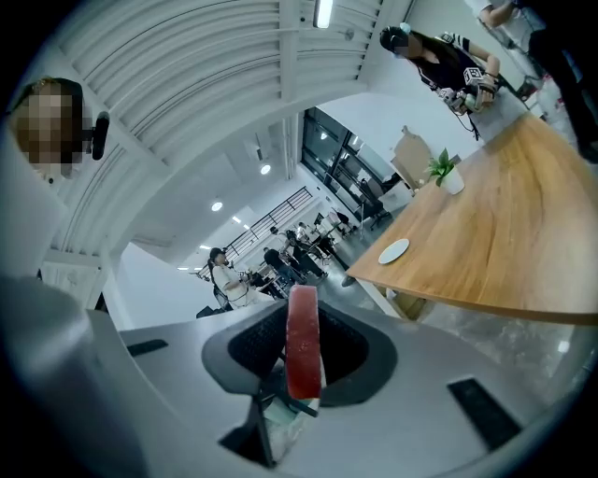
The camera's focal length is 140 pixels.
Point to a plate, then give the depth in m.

<392, 249>, 0.60 m

